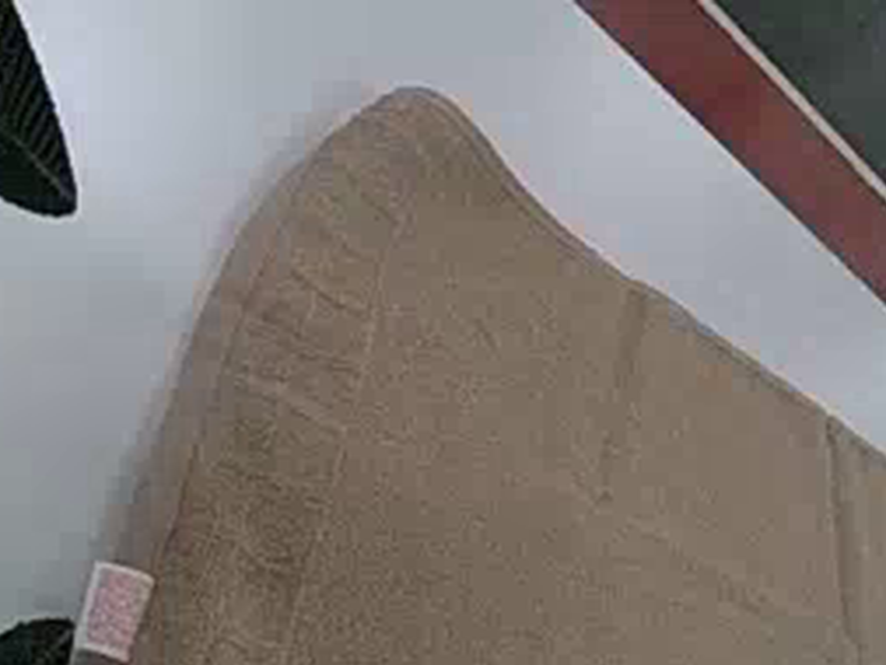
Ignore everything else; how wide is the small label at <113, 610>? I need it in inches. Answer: 0.7 in
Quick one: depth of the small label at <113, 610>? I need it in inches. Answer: 9.4 in
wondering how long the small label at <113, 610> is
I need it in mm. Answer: 26 mm
